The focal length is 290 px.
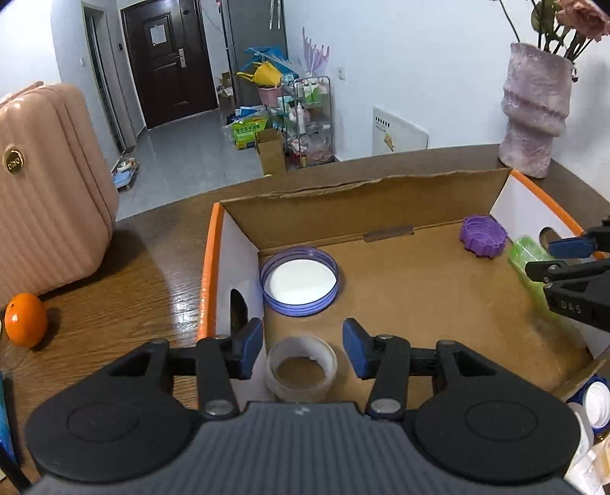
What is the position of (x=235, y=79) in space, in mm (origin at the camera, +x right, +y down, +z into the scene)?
(-667, -1705, 2365)

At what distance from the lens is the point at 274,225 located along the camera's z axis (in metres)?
0.264

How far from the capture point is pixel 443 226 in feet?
0.973

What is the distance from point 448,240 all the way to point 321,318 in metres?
0.166

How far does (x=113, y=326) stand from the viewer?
232 millimetres

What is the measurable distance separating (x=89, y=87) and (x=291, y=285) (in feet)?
10.472

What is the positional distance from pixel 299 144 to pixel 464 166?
5.387 feet

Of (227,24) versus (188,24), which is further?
(188,24)

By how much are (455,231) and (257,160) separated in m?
2.180

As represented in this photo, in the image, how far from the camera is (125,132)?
115.94 inches

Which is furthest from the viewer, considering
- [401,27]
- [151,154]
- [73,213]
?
[151,154]

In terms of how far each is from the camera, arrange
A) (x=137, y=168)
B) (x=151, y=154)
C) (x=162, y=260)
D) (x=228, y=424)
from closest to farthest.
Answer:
(x=228, y=424) < (x=162, y=260) < (x=137, y=168) < (x=151, y=154)

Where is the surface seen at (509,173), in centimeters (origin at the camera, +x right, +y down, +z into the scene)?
(24.4, -9.5, 26.4)

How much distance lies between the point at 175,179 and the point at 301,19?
1.694 metres

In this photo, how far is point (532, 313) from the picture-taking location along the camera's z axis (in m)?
0.198

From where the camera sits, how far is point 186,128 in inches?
130.27

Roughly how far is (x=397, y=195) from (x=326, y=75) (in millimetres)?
1788

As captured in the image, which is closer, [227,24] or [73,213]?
[73,213]

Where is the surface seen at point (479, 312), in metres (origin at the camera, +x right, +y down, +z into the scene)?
(0.153, 0.052, 0.211)

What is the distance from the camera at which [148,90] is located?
3323mm

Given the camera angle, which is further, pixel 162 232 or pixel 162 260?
pixel 162 232

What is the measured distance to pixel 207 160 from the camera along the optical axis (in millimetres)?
2391

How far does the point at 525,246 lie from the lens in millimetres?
227
